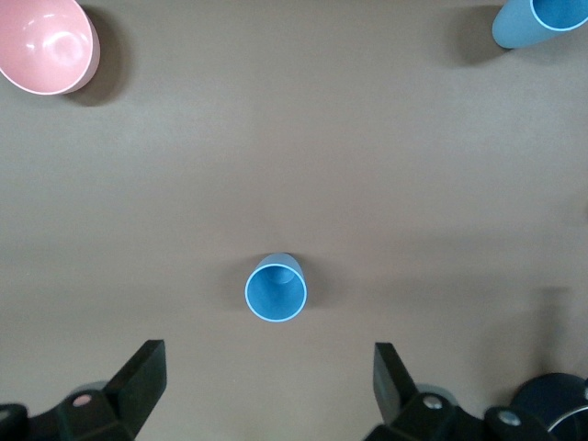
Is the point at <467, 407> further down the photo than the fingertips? Yes.
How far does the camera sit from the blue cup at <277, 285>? 21.5 inches.
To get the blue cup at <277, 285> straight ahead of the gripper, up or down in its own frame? Down.
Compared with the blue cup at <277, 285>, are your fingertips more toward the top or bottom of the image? Bottom.
